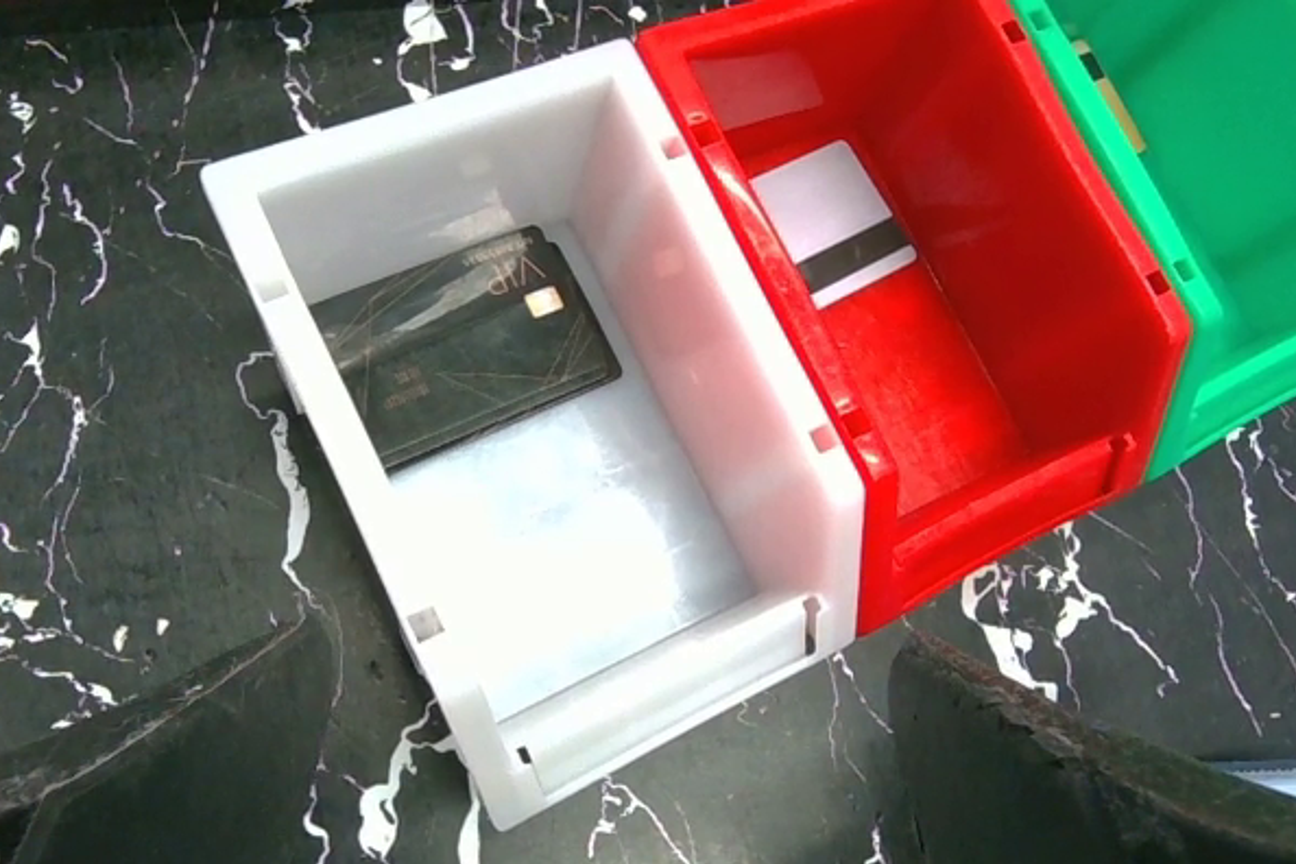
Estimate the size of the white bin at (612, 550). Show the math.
True size ≈ 18.1 cm
Opposite edges: (412, 108), (708, 716)
Size in pixels = √((708 − 412)² + (716 − 108)²) = 676 px
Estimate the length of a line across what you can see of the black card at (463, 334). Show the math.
True size ≈ 5.8 cm
Opposite edges: (433, 262), (500, 423)
Size in pixels = √((500 − 433)² + (423 − 262)²) = 174 px
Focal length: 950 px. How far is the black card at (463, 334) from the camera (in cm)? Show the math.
Depth = focal length × true size ÷ size in pixels = 950 × 5.8 ÷ 174 = 31.7 cm
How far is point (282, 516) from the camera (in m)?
0.29
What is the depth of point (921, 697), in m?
0.13
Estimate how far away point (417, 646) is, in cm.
21.9
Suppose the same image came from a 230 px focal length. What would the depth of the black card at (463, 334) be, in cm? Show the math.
Depth = focal length × true size ÷ size in pixels = 230 × 5.8 ÷ 174 = 7.7 cm
